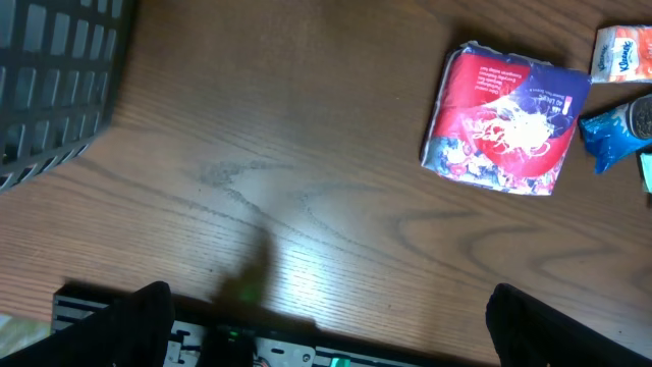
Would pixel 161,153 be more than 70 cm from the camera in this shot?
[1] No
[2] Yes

[1]

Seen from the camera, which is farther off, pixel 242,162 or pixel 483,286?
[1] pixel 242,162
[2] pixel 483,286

[2]

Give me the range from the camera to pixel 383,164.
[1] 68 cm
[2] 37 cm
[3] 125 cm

[2]

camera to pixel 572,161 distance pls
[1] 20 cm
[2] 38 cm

[2]

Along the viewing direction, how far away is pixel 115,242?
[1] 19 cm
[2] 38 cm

[2]

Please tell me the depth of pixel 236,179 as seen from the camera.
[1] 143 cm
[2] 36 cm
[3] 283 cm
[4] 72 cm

[2]

